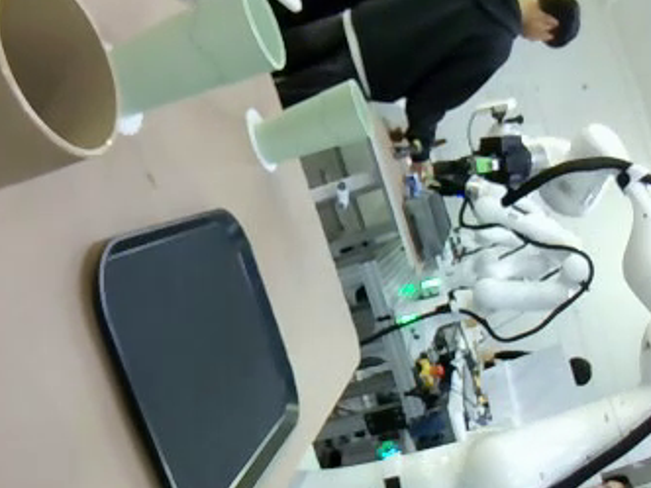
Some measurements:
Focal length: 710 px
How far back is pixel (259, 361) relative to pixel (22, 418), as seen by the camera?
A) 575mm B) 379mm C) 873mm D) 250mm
B
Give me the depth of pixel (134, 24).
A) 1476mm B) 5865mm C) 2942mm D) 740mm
D
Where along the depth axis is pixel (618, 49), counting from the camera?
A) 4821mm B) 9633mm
A
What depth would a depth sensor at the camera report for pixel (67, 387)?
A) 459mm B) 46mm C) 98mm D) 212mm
A
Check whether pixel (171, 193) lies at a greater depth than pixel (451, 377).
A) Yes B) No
B
